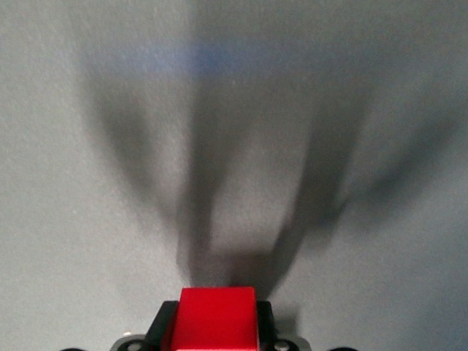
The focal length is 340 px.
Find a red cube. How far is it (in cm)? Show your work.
Position in the image: (214, 345)
Opposite edges: (171, 343), (258, 343)
Apparent size = 258 - 171 = 87 px
True size ≈ 3.2 cm
Depth = focal length · true size / apparent size = 340 · 3.2 / 87 = 12.5 cm
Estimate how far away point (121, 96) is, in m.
0.108
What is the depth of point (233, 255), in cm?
15.1
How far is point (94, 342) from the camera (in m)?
0.193
